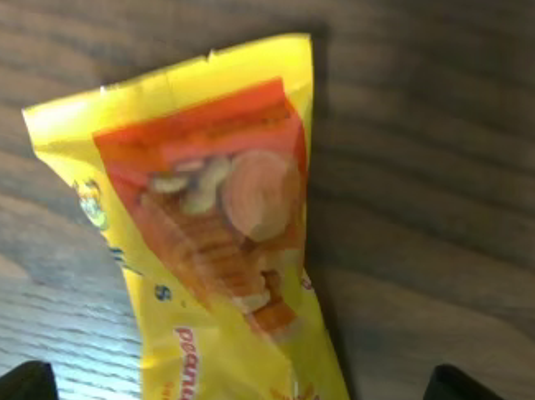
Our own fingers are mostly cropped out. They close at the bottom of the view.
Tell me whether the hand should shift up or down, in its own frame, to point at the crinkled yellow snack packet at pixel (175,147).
Up

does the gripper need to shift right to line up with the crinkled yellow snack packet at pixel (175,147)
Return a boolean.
False

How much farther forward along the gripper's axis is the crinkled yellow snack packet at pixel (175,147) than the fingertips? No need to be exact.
4 centimetres

